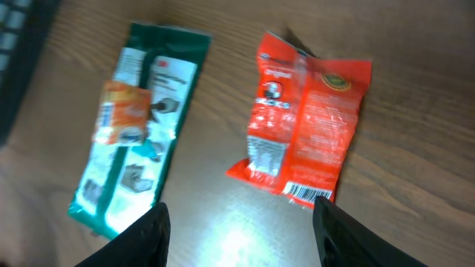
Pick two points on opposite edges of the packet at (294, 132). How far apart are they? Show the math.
Physical span ~ 14.2 cm
Opposite edges: (278, 193), (316, 58)
Span in the image = sqrt((316 - 278)**2 + (193 - 58)**2) = 140 px
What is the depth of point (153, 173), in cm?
30.3
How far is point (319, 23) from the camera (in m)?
0.258
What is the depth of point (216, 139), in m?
0.290
